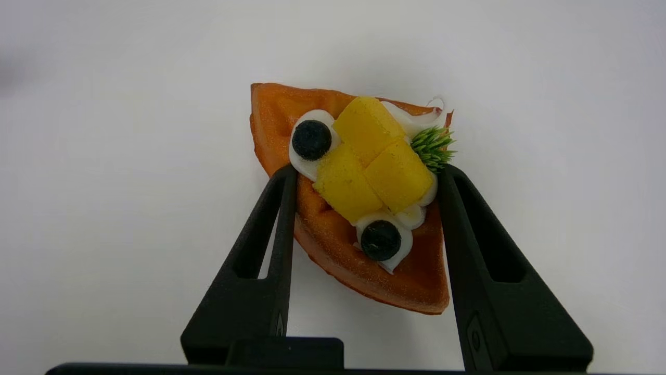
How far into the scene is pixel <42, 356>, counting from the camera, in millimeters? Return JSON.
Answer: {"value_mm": 161}
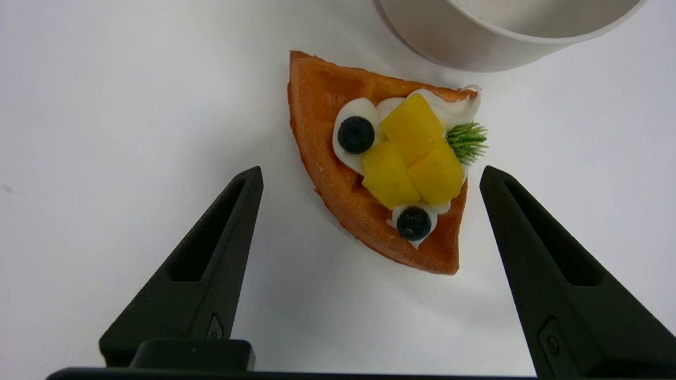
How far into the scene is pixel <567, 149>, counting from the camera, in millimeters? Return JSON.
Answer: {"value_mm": 215}
